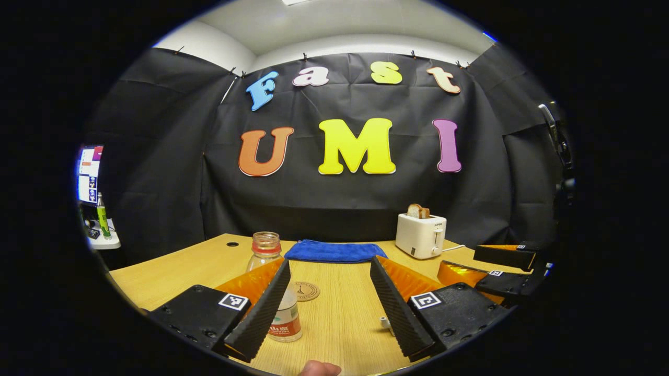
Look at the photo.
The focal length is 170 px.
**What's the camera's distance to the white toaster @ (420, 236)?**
roughly 0.442 metres

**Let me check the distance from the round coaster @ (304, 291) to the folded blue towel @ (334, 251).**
roughly 0.232 metres

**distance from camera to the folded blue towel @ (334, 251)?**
roughly 0.525 metres

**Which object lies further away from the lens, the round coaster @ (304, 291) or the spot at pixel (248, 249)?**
the spot at pixel (248, 249)

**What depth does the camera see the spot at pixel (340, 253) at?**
roughly 0.516 metres

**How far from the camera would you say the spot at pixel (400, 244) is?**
roughly 0.560 metres

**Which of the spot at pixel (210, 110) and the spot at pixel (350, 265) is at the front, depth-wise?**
the spot at pixel (350, 265)

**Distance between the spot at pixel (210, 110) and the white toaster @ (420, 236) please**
roughly 1.313 metres

